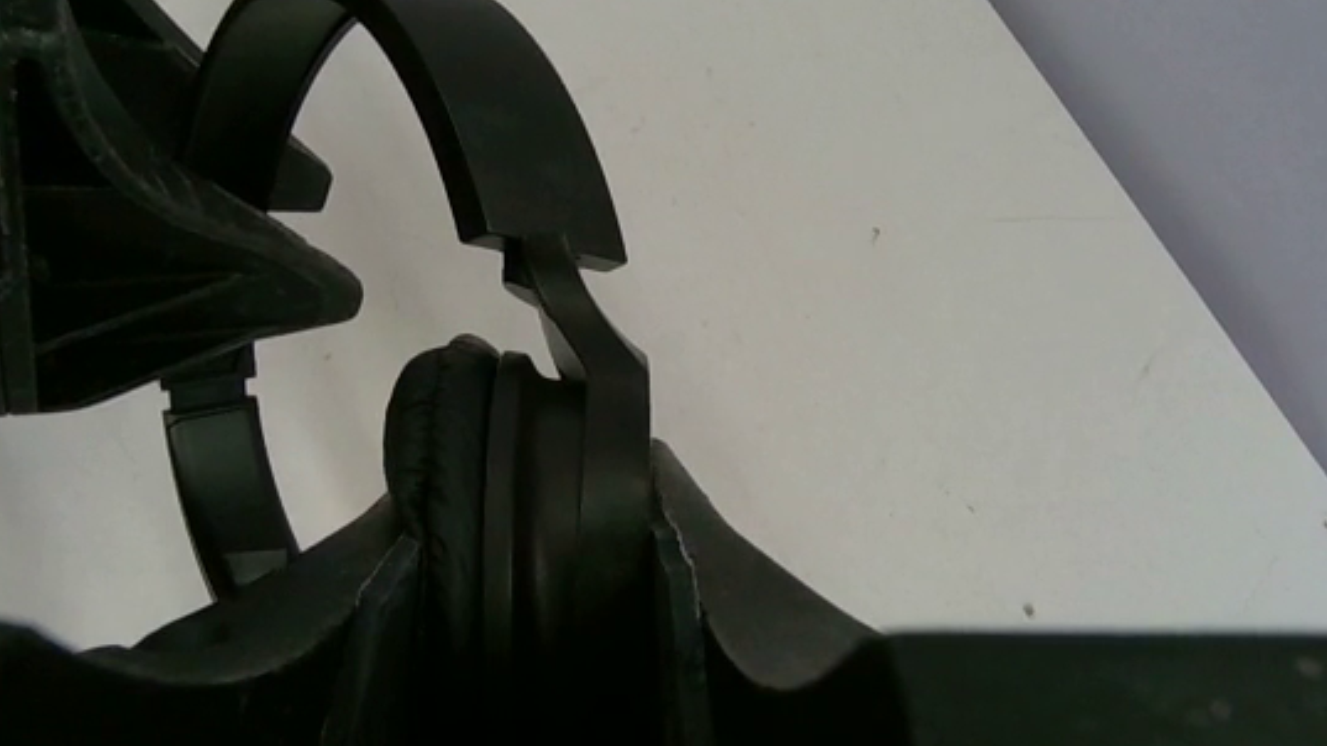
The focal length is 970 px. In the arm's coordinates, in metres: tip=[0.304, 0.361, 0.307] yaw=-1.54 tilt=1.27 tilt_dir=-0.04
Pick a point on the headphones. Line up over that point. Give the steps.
Headphones: pixel (515, 468)
Going straight down, the gripper lands at: (555, 460)
Error right in the picture ≈ -0.010 m
Error up in the picture ≈ -0.010 m
Picture right, in the arm's axes = (cos(yaw), sin(yaw)) = (cos(-1.54), sin(-1.54)) = (0.031, -1.000)
Picture up, in the arm's axes = (-sin(yaw), cos(yaw)) = (1.000, 0.031)
Move = error right * picture right + error up * picture up = -0.010 * (0.031, -1.000) + (-0.010) * (1.000, 0.031) = (-0.010, 0.010) m
Goal = tip + move = (0.304, 0.361) + (-0.010, 0.010) = (0.294, 0.371) m
Distance to move = sqrt((-0.010)^2 + 0.010^2) = 0.014 m
Lined up to begin with (within 0.02 m)? 0.014 < 0.02, so yes
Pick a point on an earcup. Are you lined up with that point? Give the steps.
Earcup: pixel (438, 411)
Going straight down, the gripper lands at: (555, 460)
Error right in the picture ≈ -0.020 m
Error up in the picture ≈ -0.001 m
Picture right, in the arm's axes = (cos(yaw), sin(yaw)) = (cos(-1.54), sin(-1.54)) = (0.031, -1.000)
Picture up, in the arm's axes = (-sin(yaw), cos(yaw)) = (1.000, 0.031)
Move = error right * picture right + error up * picture up = -0.020 * (0.031, -1.000) + (-0.001) * (1.000, 0.031) = (-0.002, 0.020) m
Goal = tip + move = (0.304, 0.361) + (-0.002, 0.020) = (0.302, 0.381) m
Distance to move = sqrt((-0.002)^2 + 0.020^2) = 0.02010 m
Lined up (within 0.02 m)? 0.02010 >= 0.02, so no
